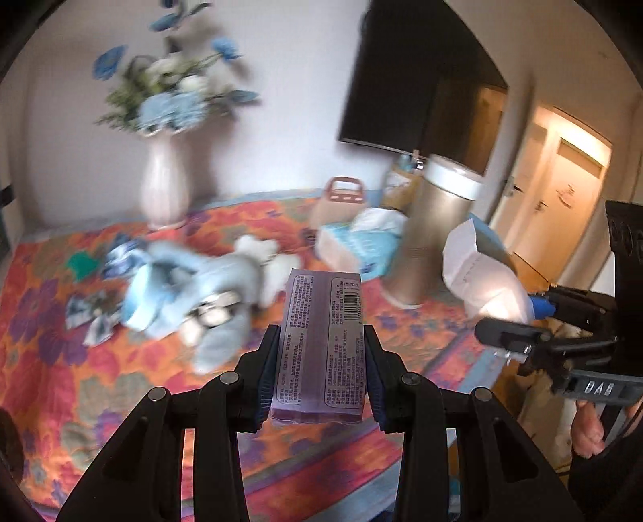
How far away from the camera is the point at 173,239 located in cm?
30.4

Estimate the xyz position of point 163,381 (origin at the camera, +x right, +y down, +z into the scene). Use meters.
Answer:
(-0.139, 0.102, 0.173)

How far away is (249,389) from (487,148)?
1.28 m

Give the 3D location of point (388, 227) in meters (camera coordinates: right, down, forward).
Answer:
(0.097, -0.057, 0.328)

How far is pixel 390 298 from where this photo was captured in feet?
1.08

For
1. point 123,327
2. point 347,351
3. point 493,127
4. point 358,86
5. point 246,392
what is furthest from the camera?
point 493,127

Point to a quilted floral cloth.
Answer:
(60, 361)

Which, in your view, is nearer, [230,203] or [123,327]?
[123,327]

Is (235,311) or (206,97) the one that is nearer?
(235,311)

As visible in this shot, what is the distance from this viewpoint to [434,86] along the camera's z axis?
0.49 m

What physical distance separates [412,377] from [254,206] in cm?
45.3

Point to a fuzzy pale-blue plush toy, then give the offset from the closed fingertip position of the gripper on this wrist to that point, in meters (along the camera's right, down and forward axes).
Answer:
[193,293], offset (-0.121, -0.010, 0.086)

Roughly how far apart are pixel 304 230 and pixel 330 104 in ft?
1.12

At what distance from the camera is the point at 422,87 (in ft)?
1.56

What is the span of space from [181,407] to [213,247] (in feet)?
1.02

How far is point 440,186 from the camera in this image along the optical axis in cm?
23.2

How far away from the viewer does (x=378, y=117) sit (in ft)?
1.57

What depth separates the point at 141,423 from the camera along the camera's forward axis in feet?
0.16

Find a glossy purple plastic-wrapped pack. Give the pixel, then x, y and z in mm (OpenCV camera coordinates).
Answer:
[320, 341], at (1, 32, 103)

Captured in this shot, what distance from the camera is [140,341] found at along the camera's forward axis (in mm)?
196
